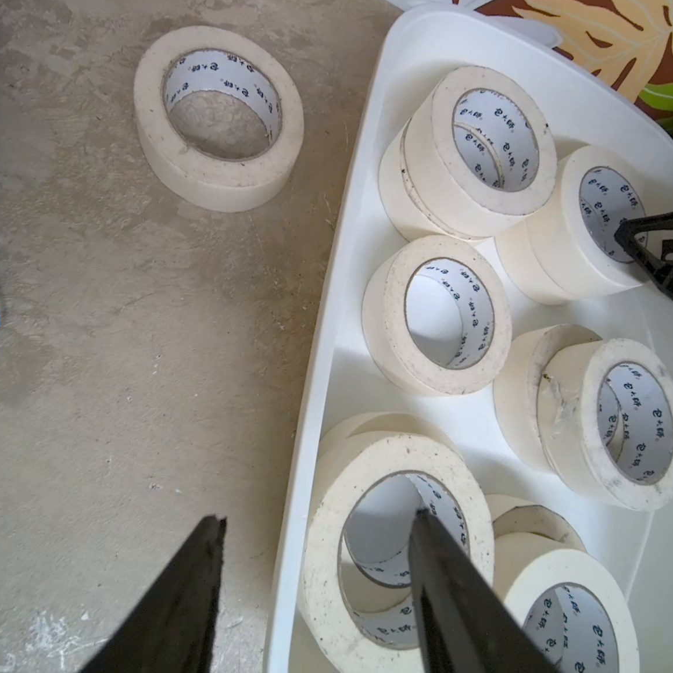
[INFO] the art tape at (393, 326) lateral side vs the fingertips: right
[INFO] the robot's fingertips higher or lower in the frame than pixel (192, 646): higher
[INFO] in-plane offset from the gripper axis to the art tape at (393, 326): 48 mm right, 40 mm down
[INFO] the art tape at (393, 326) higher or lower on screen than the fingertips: higher
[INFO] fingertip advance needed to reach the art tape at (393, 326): 179 mm
